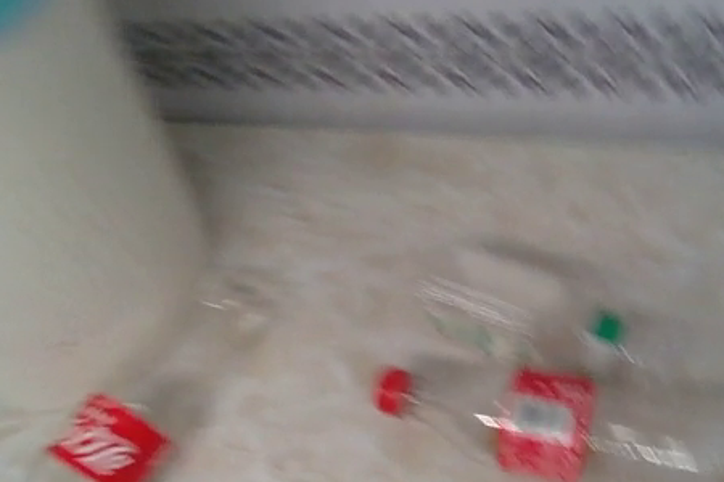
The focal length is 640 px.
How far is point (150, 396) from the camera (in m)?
0.461
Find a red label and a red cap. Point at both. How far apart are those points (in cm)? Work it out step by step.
Red label: pixel (111, 445), depth ≈ 37.8 cm
Red cap: pixel (394, 383), depth ≈ 39.0 cm
Difference across the image ≈ 17.4 cm
Depth difference = 39.0 - 37.8 = 1.2 cm
Total distance = sqrt(difference across the image^2 + depth difference^2) = sqrt(17.4^2 + 1.2^2) = 17.4 cm
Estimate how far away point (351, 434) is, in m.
0.423
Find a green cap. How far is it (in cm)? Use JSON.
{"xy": [605, 326], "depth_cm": 38.9}
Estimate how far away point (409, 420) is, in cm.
42.2
